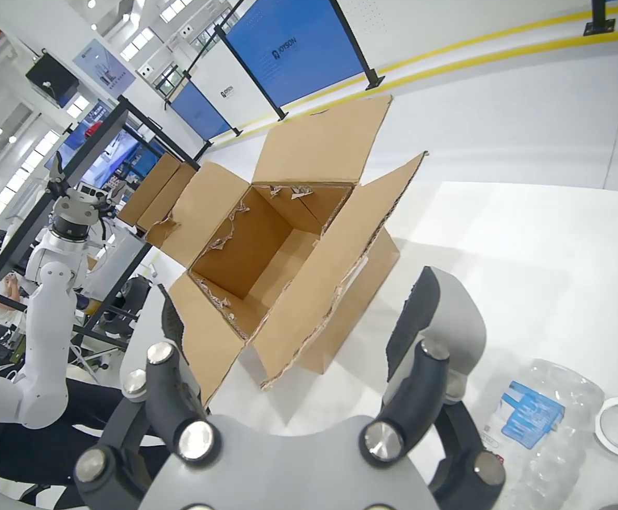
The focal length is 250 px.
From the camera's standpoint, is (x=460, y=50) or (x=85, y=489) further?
(x=460, y=50)

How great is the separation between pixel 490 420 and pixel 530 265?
18.5 cm

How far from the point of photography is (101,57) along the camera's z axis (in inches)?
121.73

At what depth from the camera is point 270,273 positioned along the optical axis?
23.12 inches

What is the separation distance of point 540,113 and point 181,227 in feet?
5.158

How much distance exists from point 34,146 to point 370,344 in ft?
19.647

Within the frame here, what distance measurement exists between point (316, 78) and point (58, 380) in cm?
278.8

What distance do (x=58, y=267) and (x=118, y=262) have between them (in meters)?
0.499

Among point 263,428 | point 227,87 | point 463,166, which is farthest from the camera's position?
point 227,87

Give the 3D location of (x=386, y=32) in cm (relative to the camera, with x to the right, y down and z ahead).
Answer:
(57.6, -164.7, 180.7)

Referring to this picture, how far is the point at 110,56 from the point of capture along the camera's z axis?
3.157 m

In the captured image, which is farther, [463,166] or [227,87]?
[227,87]

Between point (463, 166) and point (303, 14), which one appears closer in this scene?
point (463, 166)

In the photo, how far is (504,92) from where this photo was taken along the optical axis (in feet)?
4.242

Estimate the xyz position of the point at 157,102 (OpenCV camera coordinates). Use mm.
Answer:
(-2216, -2211, 3540)

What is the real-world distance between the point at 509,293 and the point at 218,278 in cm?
49.9

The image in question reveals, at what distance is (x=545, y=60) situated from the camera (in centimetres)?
122.1

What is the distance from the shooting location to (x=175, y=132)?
147.36 inches

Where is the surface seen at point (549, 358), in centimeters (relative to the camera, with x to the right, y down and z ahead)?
(24.2, 10.5, 24.2)

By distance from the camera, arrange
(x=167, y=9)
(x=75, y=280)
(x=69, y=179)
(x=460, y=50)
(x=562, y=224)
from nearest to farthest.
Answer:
(x=562, y=224)
(x=75, y=280)
(x=69, y=179)
(x=460, y=50)
(x=167, y=9)

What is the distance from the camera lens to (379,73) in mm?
2102

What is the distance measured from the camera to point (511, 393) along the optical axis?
21.4cm

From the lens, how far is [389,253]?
0.392 m
